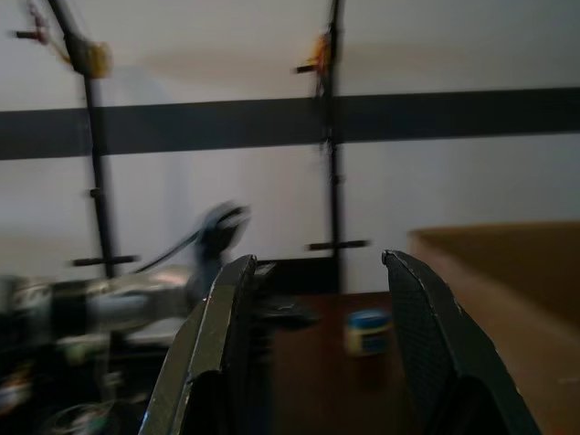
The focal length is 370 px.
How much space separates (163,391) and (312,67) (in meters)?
0.88

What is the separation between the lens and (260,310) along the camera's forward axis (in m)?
0.36

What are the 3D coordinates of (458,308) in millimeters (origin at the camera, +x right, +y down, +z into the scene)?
(35, 19, 78)

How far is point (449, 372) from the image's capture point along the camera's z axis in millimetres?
69

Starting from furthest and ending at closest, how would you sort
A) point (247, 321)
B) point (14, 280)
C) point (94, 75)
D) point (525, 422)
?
1. point (94, 75)
2. point (14, 280)
3. point (247, 321)
4. point (525, 422)

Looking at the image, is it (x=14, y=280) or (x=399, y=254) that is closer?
(x=399, y=254)

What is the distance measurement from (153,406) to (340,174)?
829mm

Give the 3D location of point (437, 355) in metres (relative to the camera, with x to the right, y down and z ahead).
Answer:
(0.029, 0.027, 0.073)

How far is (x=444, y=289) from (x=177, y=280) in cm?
34.5

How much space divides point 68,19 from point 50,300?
0.67 m

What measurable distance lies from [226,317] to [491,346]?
5.2 centimetres

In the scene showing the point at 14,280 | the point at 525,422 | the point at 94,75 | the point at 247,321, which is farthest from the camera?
the point at 94,75

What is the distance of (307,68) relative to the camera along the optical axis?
0.85 metres

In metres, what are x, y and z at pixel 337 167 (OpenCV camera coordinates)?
(0.111, -0.117, 0.864)

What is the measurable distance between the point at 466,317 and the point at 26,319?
402 mm

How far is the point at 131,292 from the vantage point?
1.235ft

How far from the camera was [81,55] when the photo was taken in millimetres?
784

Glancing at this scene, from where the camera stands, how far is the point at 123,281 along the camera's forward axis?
1.268ft

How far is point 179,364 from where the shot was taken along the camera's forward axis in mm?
69

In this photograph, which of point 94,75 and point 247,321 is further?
point 94,75

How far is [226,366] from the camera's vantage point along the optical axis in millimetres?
68

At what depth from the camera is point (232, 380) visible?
2.77 inches
